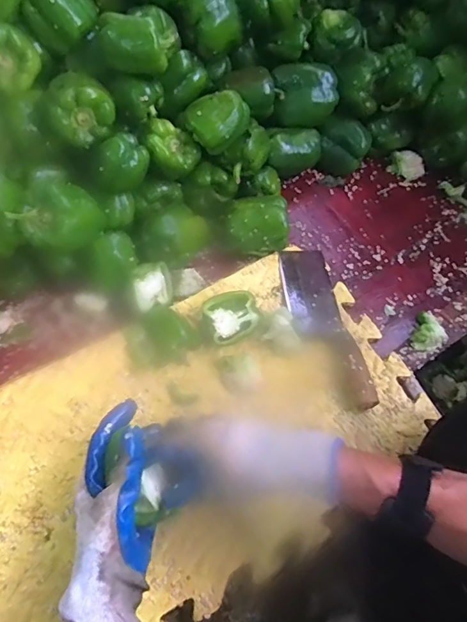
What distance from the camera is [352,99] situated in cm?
63.0

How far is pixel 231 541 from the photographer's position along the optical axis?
0.447m

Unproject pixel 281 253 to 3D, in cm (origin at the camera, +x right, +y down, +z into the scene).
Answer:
(6.5, -7.7, 59.9)

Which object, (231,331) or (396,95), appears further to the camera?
(396,95)

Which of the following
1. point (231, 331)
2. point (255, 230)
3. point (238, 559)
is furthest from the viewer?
point (255, 230)

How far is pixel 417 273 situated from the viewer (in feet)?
2.008

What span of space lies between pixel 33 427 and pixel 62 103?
0.355 m

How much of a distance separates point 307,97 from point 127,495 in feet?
1.771

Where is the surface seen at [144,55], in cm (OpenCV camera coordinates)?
(-9.8, -28.3, 49.3)

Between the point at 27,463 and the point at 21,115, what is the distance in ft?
1.269

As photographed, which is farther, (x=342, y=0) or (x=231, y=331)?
(x=342, y=0)

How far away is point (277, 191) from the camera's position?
2.018ft

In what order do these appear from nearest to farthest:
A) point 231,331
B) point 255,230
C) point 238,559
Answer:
point 238,559
point 231,331
point 255,230

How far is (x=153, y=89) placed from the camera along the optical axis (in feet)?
1.740

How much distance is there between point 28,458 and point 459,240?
62.2cm

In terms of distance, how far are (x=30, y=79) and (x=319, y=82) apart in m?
0.364

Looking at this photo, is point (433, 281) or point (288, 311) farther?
point (433, 281)

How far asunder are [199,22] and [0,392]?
0.505m

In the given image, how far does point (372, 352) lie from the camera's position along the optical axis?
54.4cm

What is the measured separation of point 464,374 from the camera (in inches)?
29.34

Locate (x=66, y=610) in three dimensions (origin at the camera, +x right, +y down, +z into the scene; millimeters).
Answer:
(-120, 216, 321)

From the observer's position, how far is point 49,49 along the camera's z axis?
531 millimetres

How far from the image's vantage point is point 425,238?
639mm
